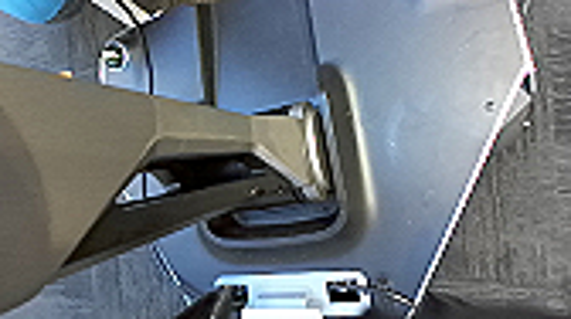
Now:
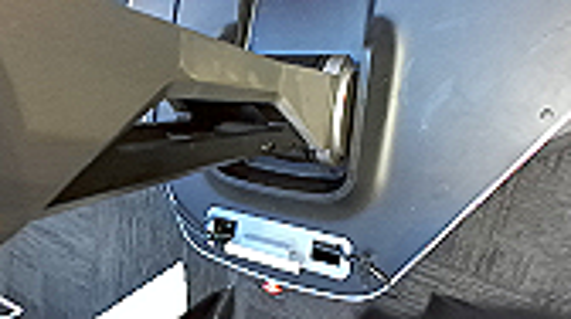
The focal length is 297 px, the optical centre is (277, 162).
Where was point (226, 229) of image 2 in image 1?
[237, 297]
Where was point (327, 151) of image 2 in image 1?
[313, 185]
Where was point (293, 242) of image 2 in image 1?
[308, 290]
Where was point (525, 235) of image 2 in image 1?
[528, 227]
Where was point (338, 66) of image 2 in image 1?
[300, 112]
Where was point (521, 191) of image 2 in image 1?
[505, 185]
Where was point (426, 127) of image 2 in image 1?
[394, 144]
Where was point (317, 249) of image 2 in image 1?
[333, 290]
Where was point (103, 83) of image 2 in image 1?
[103, 140]
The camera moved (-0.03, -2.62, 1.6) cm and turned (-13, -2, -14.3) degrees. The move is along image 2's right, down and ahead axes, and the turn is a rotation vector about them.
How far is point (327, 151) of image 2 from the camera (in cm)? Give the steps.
Match in image 1: (313, 185)
Lens distortion: small
With the camera's turn undone = (313, 185) rotated by (13, 2, 14.3) degrees = (325, 128)
Shift in y = 128 - 151 = -23 px
Pixels from centre = 128 - 162 = -34 px
Depth = (focal length × move down - pixels from centre × move ahead) / shift = (297 × (-2.62) - (-34) × 1.6) / (-23) = (-778.14 - (-54.4)) / (-23) = -723.74 / (-23) = 31.5 cm
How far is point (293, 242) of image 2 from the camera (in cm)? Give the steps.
Match in image 1: (308, 290)
Lens distortion: small
With the camera's turn undone = (308, 290) rotated by (13, 2, 14.3) degrees = (294, 221)
Shift in y = 221 - 242 = -21 px
Pixels from centre = 221 - 162 = 59 px
Depth = (focal length × move down - pixels from centre × move ahead) / shift = (297 × (-2.62) - 59 × 1.6) / (-21) = (-778.14 - 94.4) / (-21) = -872.54 / (-21) = 41.5 cm
